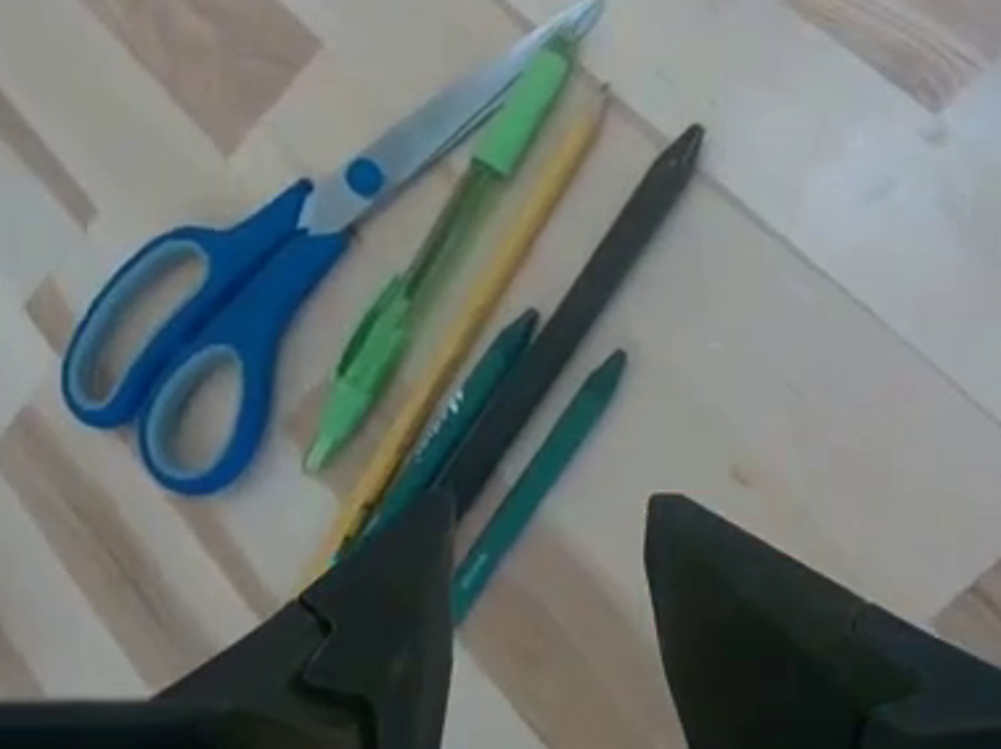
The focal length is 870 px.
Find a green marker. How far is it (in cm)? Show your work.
Pixel: (395, 316)
Edges: (305, 467), (562, 37)
Size in pixels = √((562 - 305)² + (467 - 37)²) = 501 px
Real size ≈ 14.0 cm
Depth = focal length × real size / size in pixels = 870 × 14.0 / 501 = 24.3 cm
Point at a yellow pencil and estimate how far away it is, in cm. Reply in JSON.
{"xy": [565, 160], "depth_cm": 23.1}
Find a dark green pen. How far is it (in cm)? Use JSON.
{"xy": [594, 395], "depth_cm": 22.4}
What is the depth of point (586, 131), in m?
0.231
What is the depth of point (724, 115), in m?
0.221
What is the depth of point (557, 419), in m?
0.229
